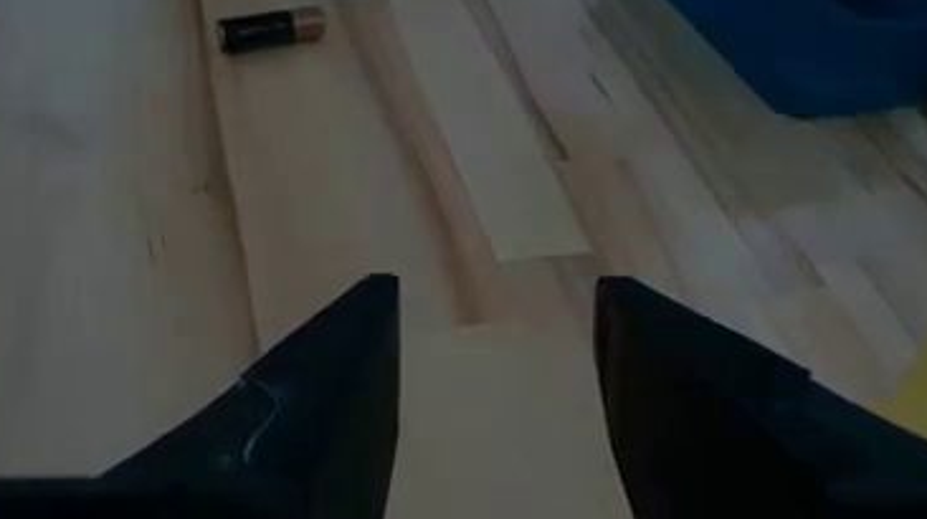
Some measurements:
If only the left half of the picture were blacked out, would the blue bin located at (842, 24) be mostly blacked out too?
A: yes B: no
B
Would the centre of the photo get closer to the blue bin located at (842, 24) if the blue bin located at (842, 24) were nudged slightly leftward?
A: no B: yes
B
